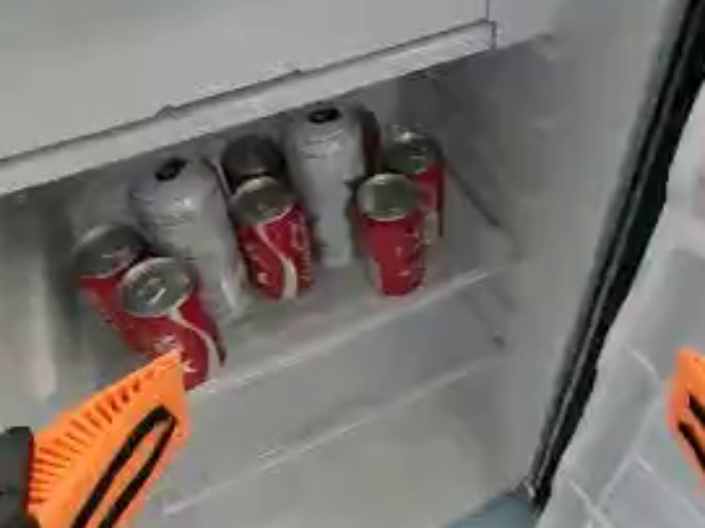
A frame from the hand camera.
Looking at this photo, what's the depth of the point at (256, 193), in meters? Depth: 0.524 meters.
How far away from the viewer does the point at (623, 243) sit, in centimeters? About 44.0 centimeters.
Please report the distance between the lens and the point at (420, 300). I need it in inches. Roughly 21.7 inches.
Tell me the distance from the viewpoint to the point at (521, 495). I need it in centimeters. The depth is 81.9 centimeters.
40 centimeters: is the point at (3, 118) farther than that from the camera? no
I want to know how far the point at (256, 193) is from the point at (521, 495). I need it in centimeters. Roughly 55.9 centimeters in a straight line.
